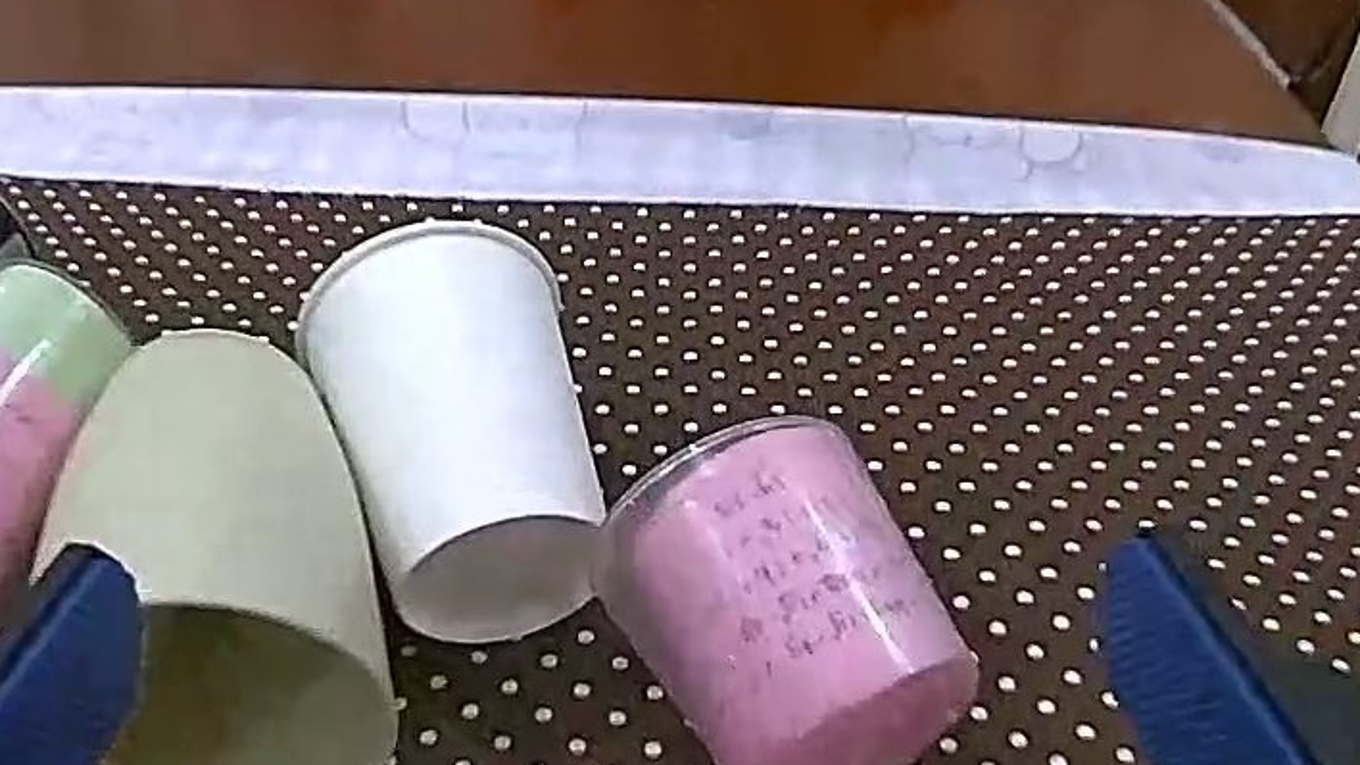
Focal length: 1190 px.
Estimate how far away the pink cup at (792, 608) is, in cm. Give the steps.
Actual span ≈ 5.8 cm
Endpoints: (665, 687), (906, 539)
Span in pixels = √((906 - 665)² + (687 - 539)²) = 283 px
Depth = focal length × actual span / span in pixels = 1190 × 5.8 / 283 = 24.4 cm
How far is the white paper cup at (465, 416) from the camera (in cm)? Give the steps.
Actual span ≈ 10.5 cm
Endpoints: (397, 231), (543, 628)
Span in pixels = √((543 - 397)² + (628 - 231)²) = 423 px
Depth = focal length × actual span / span in pixels = 1190 × 10.5 / 423 = 29.5 cm
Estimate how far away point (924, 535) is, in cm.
30.1
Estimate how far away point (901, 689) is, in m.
0.212
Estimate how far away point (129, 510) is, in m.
0.211
